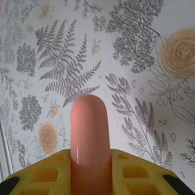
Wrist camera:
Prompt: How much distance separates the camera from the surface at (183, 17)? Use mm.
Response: It's about 135 millimeters away.

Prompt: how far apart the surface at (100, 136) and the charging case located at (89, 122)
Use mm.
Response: approx 9 millimeters

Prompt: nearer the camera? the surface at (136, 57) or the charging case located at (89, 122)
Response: The charging case located at (89, 122) is the nearer one.

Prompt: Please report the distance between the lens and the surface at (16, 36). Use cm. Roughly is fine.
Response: The camera is 29 centimeters from the surface at (16, 36).

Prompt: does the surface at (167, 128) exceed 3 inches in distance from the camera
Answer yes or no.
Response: yes

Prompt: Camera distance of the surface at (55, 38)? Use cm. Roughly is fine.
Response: Depth: 22 centimeters.

